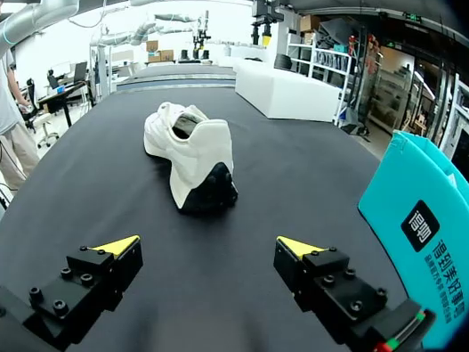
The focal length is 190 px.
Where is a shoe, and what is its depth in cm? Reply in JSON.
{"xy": [205, 179], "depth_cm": 21.8}
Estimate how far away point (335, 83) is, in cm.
303.6
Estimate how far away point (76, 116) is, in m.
2.943
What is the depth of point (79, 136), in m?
0.444
